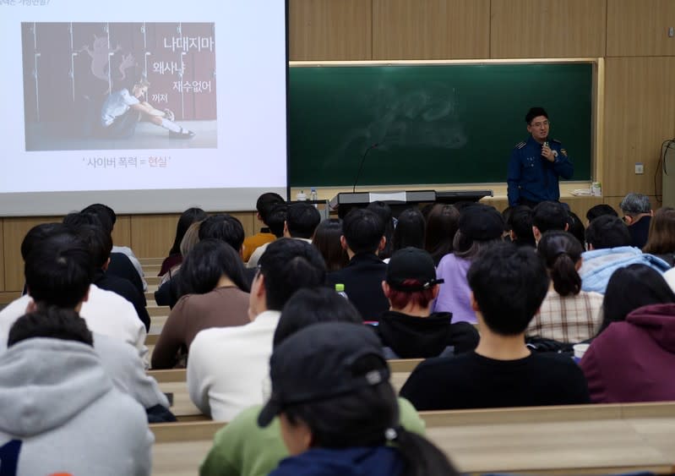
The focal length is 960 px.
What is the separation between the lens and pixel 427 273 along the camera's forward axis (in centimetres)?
330

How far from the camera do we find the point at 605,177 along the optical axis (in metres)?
9.19

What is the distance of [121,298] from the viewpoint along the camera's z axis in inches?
132

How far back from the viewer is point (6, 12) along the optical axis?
26.4 feet

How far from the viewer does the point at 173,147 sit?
8406mm

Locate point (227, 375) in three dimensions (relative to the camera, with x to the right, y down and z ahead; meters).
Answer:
(-0.29, 0.37, 2.58)

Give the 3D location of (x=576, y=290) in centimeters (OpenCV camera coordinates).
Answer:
(89, 19, 358)

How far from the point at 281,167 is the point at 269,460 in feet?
22.6

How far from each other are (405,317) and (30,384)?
5.24ft

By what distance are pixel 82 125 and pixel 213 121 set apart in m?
1.12

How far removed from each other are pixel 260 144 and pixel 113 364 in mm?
6142

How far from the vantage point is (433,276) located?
3.32m

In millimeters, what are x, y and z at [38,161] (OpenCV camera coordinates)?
(-2556, -650, 8234)

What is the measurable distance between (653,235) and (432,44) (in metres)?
4.52

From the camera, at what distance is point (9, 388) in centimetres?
188

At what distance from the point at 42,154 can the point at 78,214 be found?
3.13m

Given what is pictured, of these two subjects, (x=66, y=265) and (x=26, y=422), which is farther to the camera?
(x=66, y=265)

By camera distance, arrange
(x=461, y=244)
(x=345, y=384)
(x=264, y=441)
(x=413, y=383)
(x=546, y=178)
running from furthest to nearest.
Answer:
(x=546, y=178), (x=461, y=244), (x=413, y=383), (x=264, y=441), (x=345, y=384)

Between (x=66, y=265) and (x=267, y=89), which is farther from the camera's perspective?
(x=267, y=89)

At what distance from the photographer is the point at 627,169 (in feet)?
30.2

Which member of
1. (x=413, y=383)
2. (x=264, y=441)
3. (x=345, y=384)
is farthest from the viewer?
(x=413, y=383)

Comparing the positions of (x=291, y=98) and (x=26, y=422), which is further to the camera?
(x=291, y=98)

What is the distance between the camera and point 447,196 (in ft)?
24.1
